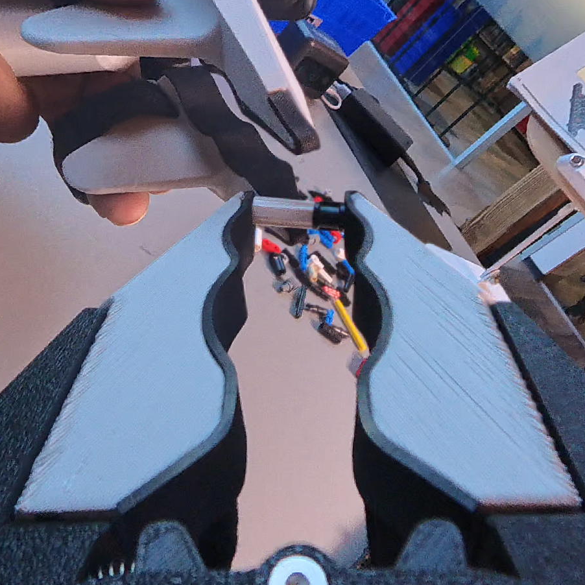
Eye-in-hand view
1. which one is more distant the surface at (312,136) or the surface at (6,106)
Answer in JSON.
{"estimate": "surface at (6,106)"}
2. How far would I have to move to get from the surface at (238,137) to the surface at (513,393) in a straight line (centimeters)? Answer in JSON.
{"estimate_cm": 11.9}
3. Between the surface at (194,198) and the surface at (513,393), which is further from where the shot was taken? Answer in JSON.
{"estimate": "surface at (194,198)"}
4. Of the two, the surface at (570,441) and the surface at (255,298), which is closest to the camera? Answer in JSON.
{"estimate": "surface at (570,441)"}
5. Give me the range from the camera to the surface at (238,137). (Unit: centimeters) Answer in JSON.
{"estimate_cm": 16.4}
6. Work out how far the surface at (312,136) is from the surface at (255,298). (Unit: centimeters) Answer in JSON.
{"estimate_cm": 20.0}
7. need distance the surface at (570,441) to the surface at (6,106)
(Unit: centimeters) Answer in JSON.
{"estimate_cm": 17.5}
